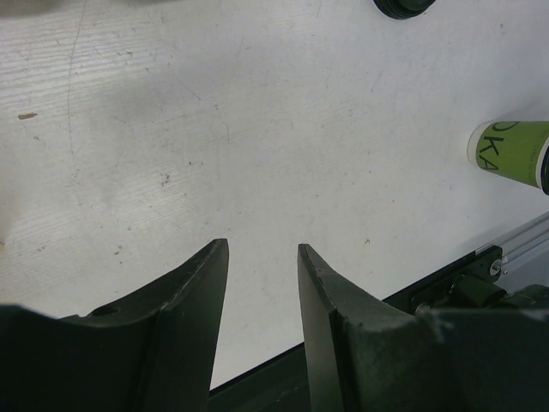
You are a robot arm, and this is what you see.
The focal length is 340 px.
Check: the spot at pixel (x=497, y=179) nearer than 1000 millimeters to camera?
Yes
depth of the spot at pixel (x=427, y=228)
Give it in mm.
476 millimeters
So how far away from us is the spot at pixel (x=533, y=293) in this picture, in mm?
434 millimeters
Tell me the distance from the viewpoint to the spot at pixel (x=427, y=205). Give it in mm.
460 millimeters
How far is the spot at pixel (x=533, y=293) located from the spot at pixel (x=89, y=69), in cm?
55.7 centimeters
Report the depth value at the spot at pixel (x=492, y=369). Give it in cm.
3.0 centimeters
